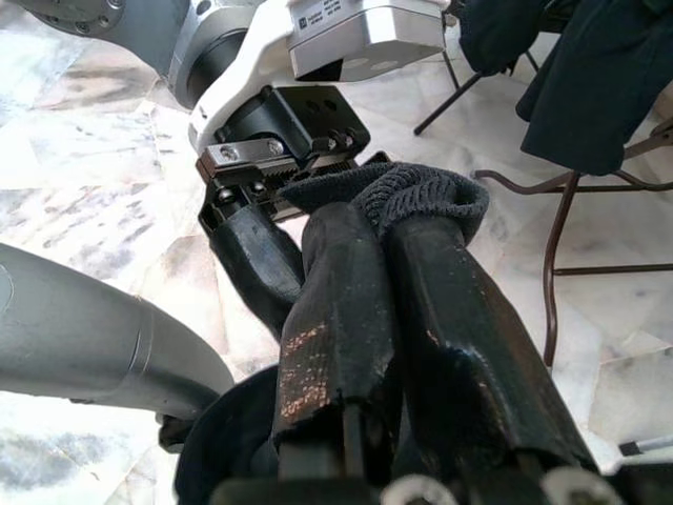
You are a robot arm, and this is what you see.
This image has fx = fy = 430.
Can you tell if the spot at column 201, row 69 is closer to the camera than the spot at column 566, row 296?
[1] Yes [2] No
[1] Yes
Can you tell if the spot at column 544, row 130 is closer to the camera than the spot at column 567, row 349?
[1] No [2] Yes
[2] Yes
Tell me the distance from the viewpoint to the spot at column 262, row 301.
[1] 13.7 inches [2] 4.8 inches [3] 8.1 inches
[2] 4.8 inches
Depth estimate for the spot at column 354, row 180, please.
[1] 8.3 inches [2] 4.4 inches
[2] 4.4 inches
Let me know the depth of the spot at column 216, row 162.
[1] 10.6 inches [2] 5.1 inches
[2] 5.1 inches
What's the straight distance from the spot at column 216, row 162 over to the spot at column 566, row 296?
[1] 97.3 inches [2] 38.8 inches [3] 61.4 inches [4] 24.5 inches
[2] 38.8 inches
